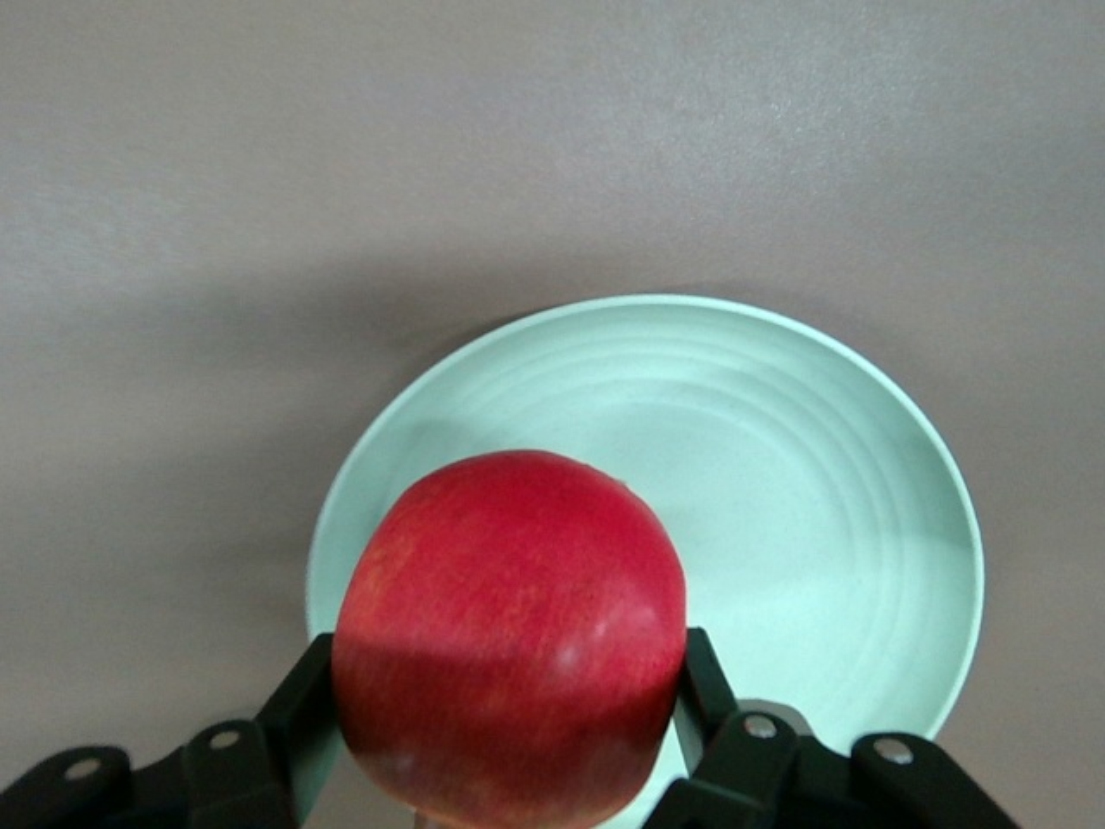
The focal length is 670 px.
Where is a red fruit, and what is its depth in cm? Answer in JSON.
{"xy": [511, 631], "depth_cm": 11.5}
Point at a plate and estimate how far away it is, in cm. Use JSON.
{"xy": [807, 493], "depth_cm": 22.3}
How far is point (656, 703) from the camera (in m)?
0.124
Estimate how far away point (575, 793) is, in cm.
11.5
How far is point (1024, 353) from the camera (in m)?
0.218
